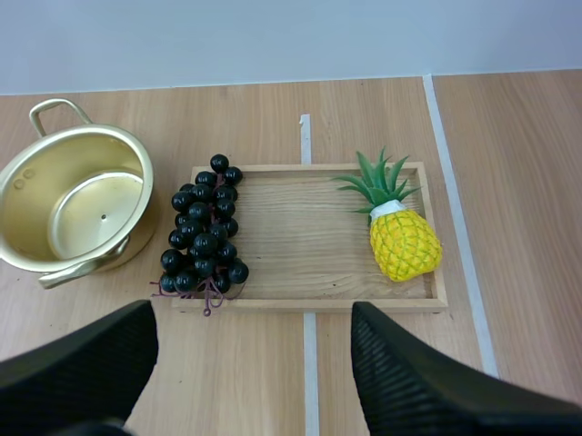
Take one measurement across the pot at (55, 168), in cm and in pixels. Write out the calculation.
Actual size ≈ 16.2 cm
Edge pixels: (37, 272), (116, 127)
Apparent size = sqrt((116 - 37)^2 + (272 - 127)^2) = 165 px
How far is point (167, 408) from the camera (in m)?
0.324
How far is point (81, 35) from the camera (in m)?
0.415
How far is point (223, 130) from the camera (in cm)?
45.3
